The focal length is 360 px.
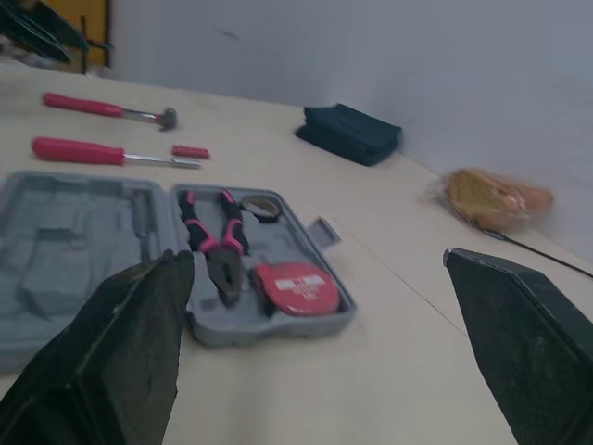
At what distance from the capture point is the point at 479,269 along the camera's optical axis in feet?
0.275

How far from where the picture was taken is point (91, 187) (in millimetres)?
329

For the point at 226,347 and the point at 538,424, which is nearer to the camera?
the point at 538,424

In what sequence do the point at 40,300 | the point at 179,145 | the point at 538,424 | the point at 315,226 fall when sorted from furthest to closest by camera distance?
the point at 179,145
the point at 315,226
the point at 40,300
the point at 538,424

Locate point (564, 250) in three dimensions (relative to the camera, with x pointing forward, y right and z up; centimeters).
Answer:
(58.5, 43.2, -4.1)

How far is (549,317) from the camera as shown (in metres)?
0.062

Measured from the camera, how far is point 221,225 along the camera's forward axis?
13.15 inches

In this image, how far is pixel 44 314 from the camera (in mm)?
203

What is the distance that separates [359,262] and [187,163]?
24.5 centimetres

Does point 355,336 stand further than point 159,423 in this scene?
Yes

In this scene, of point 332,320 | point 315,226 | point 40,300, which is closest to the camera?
point 40,300

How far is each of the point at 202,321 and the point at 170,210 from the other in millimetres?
140

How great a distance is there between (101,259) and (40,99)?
15.82 inches

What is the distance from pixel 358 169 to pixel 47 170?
1.516 feet

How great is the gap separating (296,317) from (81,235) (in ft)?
0.553

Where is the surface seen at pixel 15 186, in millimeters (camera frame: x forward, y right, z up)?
(287, -223, 31)

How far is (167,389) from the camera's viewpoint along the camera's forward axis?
77mm

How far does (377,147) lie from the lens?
677mm

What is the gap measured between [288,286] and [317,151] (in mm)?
449

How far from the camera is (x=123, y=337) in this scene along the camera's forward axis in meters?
0.060

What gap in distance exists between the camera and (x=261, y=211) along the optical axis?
1.233ft

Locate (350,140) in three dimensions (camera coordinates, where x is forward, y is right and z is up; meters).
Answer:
(0.690, 0.100, 0.160)

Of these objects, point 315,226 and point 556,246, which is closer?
point 315,226
